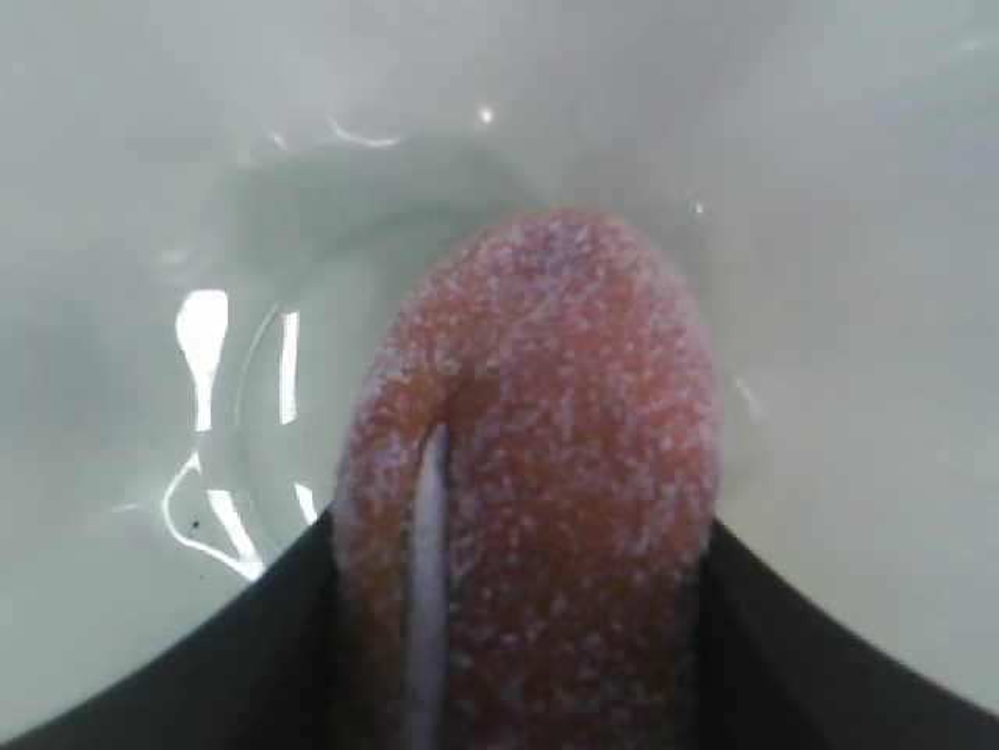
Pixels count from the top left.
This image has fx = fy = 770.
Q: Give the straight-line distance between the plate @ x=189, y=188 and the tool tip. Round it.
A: 3 in
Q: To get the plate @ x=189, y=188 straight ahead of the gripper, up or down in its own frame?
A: up
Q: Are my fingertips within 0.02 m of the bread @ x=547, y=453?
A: no
